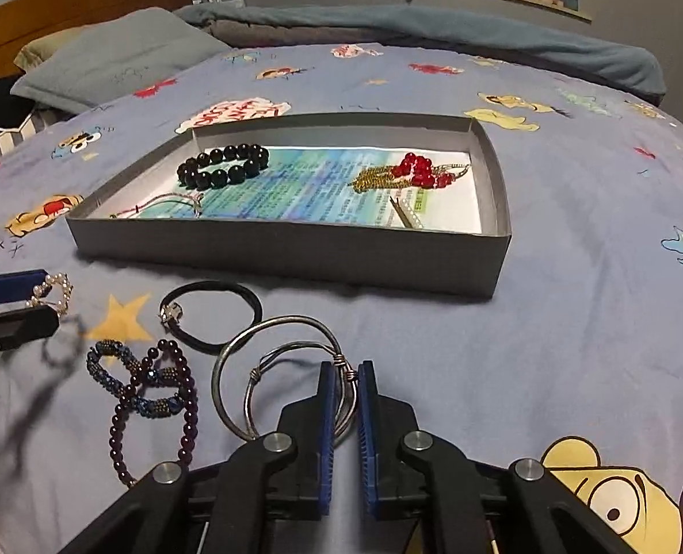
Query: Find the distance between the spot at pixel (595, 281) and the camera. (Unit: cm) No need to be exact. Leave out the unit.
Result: 16
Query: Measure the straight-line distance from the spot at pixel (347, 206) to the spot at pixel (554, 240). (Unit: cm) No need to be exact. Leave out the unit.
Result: 14
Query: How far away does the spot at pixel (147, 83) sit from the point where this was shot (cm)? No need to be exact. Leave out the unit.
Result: 71
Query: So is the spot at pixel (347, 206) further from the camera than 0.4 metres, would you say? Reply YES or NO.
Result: NO
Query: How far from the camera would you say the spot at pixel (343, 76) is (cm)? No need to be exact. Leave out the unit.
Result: 61
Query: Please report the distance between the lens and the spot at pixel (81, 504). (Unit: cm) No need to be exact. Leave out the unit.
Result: 10
